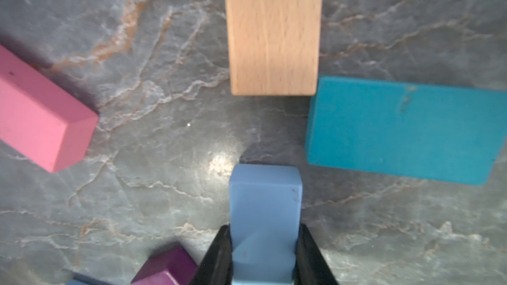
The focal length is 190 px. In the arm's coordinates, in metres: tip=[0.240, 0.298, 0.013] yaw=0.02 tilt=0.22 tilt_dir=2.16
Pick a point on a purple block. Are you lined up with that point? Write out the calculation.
Purple block: at (163, 276)
Spot straight below the gripper: (260, 239)
Offset right in the picture ≈ -0.049 m
Offset up in the picture ≈ -0.020 m
Picture right, in the arm's axes = (cos(yaw), sin(yaw)) = (cos(0.02), sin(0.02)) = (1.000, 0.020)
Picture up, in the arm's axes = (-sin(yaw), cos(yaw)) = (-0.020, 1.000)
Move = offset right * picture right + offset up * picture up = -0.049 * (1.000, 0.020) + (-0.020) * (-0.020, 1.000) = (-0.049, -0.021) m
Target = tip + move = (0.240, 0.298) + (-0.049, -0.021) = (0.191, 0.277) m
Distance to move = sqrt((-0.049)^2 + (-0.021)^2) = 0.053 m
Lined up (within 0.02 m)? 0.053 >= 0.02, so no
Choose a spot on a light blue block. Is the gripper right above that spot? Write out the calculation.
Light blue block: at (265, 199)
Spot straight below the gripper: (260, 239)
Offset right in the picture ≈ 0.003 m
Offset up in the picture ≈ 0.028 m
Picture right, in the arm's axes = (cos(yaw), sin(yaw)) = (cos(0.02), sin(0.02)) = (1.000, 0.020)
Picture up, in the arm's axes = (-sin(yaw), cos(yaw)) = (-0.020, 1.000)
Move = offset right * picture right + offset up * picture up = 0.003 * (1.000, 0.020) + 0.028 * (-0.020, 1.000) = (0.002, 0.028) m
Target = tip + move = (0.240, 0.298) + (0.002, 0.028) = (0.242, 0.326) m
Distance to move = sqrt(0.002^2 + 0.028^2) = 0.028 m
Lined up (within 0.02 m)? 0.028 >= 0.02, so no
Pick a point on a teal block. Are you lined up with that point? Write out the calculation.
Teal block: at (405, 128)
Spot straight below the gripper: (260, 239)
Offset right in the picture ≈ 0.049 m
Offset up in the picture ≈ 0.058 m
Picture right, in the arm's axes = (cos(yaw), sin(yaw)) = (cos(0.02), sin(0.02)) = (1.000, 0.020)
Picture up, in the arm's axes = (-sin(yaw), cos(yaw)) = (-0.020, 1.000)
Move = offset right * picture right + offset up * picture up = 0.049 * (1.000, 0.020) + 0.058 * (-0.020, 1.000) = (0.048, 0.059) m
Target = tip + move = (0.240, 0.298) + (0.048, 0.059) = (0.288, 0.357) m
Distance to move = sqrt(0.048^2 + 0.059^2) = 0.076 m
Lined up (within 0.02 m)? 0.076 >= 0.02, so no
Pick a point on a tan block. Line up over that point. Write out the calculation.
Tan block: at (272, 28)
Spot straight below the gripper: (260, 239)
Offset right in the picture ≈ 0.005 m
Offset up in the picture ≈ 0.087 m
Picture right, in the arm's axes = (cos(yaw), sin(yaw)) = (cos(0.02), sin(0.02)) = (1.000, 0.020)
Picture up, in the arm's axes = (-sin(yaw), cos(yaw)) = (-0.020, 1.000)
Move = offset right * picture right + offset up * picture up = 0.005 * (1.000, 0.020) + 0.087 * (-0.020, 1.000) = (0.003, 0.087) m
Target = tip + move = (0.240, 0.298) + (0.003, 0.087) = (0.243, 0.385) m
Distance to move = sqrt(0.003^2 + 0.087^2) = 0.087 m
Lined up before moving (within 0.02 m)? 0.087 >= 0.02, so no
